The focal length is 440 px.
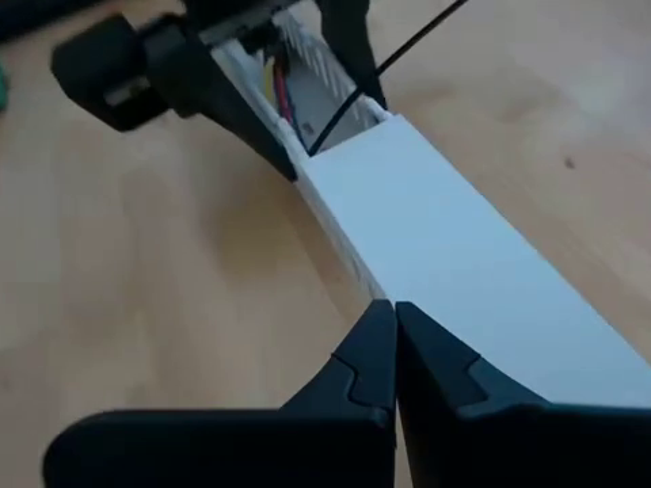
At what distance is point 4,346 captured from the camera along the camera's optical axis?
23.8cm

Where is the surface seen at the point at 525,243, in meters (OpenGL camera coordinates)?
(0.069, 0.000, -0.150)

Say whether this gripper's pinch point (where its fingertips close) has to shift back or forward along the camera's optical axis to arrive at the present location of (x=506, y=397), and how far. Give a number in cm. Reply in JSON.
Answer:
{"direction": "back", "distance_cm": 4.8}

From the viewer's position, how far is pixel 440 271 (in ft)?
0.497

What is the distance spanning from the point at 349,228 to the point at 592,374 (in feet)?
0.306

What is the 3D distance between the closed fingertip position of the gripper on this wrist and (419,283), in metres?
0.046

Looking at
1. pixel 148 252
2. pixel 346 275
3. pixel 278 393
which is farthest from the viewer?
pixel 148 252

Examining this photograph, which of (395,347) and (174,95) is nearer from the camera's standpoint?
(395,347)

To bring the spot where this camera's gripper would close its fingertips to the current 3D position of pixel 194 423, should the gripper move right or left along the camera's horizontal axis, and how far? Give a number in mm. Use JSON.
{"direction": "left", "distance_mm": 28}

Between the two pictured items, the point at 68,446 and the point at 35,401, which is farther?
the point at 35,401

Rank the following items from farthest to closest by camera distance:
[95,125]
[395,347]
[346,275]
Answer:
[95,125], [346,275], [395,347]

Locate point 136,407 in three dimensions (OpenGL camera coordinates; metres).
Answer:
(-0.084, -0.073, -0.202)

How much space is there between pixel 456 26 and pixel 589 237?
0.624 ft

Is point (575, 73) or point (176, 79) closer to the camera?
point (176, 79)

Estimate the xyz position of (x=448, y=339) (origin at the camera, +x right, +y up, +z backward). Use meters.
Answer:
(0.023, -0.018, -0.081)

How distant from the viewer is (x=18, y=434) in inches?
8.17

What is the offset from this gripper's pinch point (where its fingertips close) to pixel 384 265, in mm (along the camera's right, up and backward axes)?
(4, 12, -50)

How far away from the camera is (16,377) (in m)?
0.225

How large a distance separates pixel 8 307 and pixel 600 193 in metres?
0.315

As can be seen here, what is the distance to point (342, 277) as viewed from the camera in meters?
0.215

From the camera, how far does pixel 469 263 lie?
0.493 feet

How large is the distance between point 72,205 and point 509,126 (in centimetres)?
27.1

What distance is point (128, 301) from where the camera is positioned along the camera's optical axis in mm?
236

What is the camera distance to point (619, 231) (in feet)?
0.634

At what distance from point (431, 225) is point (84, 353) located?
0.588ft

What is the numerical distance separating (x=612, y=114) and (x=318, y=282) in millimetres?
183

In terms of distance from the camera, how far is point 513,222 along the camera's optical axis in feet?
0.685
